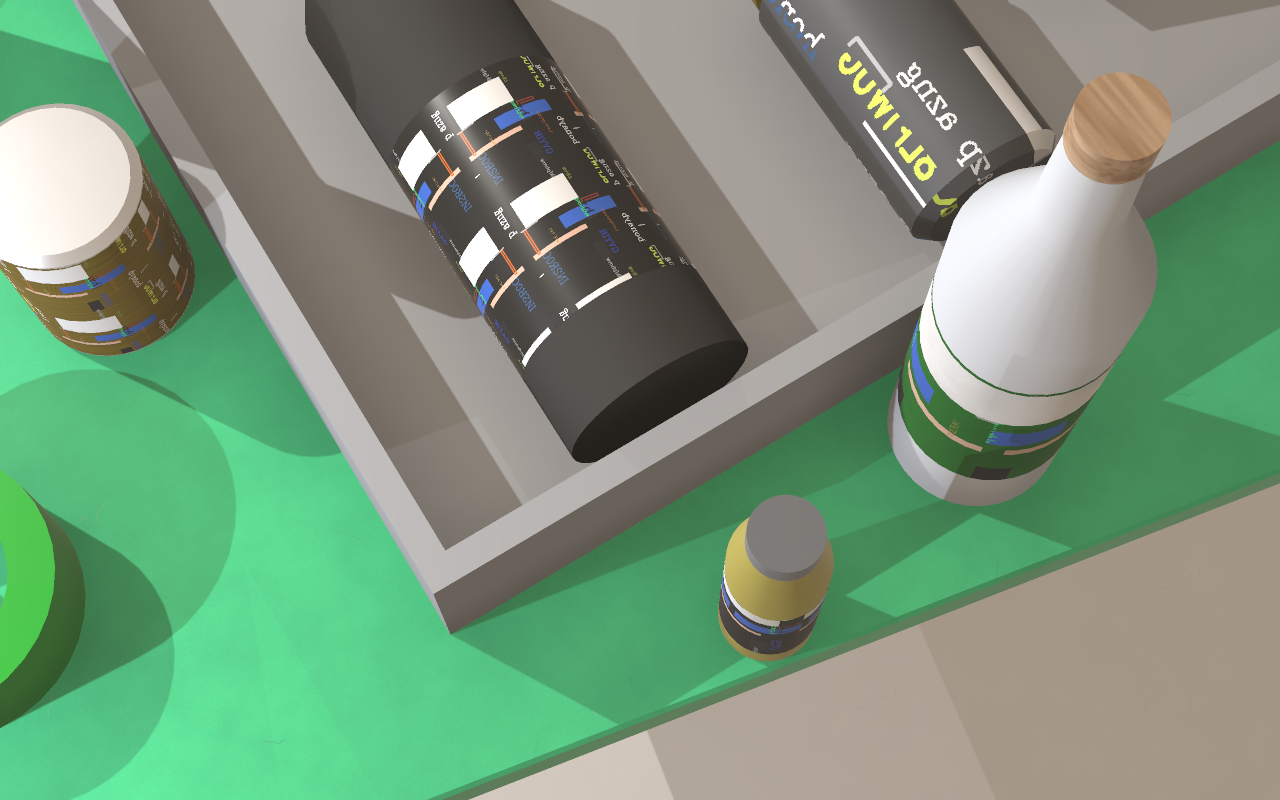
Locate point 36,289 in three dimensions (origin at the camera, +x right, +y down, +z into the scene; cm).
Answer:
(-25.0, -4.6, 84.0)

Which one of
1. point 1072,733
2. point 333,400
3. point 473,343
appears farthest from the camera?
point 1072,733

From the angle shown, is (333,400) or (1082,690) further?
(1082,690)

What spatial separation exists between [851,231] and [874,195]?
0.84 inches

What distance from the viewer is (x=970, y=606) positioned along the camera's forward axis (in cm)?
174.5

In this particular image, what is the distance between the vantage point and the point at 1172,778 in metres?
1.697

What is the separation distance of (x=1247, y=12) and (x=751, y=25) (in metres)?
0.237

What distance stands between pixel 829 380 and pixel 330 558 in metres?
0.230

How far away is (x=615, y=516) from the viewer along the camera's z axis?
85.8 centimetres

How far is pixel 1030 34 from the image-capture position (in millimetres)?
964

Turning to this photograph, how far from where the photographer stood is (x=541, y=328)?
0.835 metres

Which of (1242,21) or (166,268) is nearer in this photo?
(166,268)

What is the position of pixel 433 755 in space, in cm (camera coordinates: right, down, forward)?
(-8.7, 15.0, 85.7)

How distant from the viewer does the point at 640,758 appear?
1704 millimetres

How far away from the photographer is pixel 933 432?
0.831 metres

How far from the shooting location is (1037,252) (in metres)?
0.683

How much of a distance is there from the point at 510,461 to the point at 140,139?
23.8 cm
